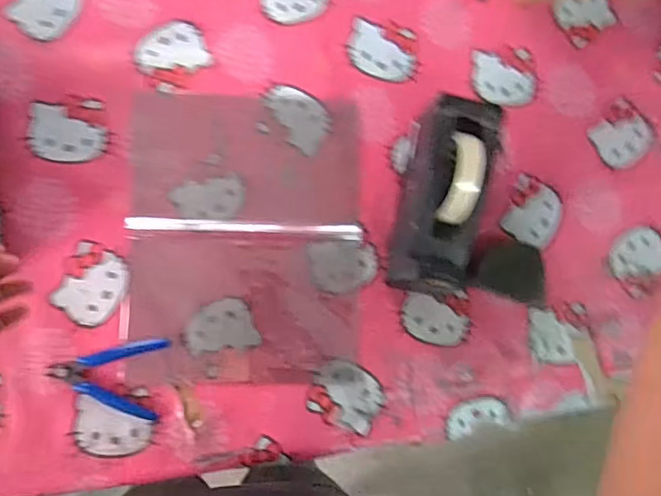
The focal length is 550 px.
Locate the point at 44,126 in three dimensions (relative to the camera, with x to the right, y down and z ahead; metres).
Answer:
(-0.310, -0.131, 0.581)

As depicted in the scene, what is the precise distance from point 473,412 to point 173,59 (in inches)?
20.68

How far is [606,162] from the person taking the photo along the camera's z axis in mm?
683

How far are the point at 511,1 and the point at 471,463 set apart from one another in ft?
3.58

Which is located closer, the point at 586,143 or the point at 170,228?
the point at 170,228

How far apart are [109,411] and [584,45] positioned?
710mm

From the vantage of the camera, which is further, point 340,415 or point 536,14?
point 536,14

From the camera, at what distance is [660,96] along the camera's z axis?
698 millimetres

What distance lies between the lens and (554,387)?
2.128 feet

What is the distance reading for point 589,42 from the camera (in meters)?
0.70

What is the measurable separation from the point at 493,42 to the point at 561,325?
0.35m

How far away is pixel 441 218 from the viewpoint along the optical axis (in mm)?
554

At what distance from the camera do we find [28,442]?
1.802 feet

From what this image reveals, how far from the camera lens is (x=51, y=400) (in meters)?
0.56

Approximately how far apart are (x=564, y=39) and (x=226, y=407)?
0.61 m

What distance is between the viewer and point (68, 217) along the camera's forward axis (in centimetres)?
57.6

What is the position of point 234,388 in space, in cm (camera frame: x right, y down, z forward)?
(-10.5, 15.3, 59.4)

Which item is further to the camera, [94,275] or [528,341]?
[528,341]

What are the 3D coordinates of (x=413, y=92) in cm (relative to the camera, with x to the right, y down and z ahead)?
(9.8, -18.5, 65.2)

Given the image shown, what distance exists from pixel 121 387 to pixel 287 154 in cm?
31.2

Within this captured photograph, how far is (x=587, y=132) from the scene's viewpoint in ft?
2.24
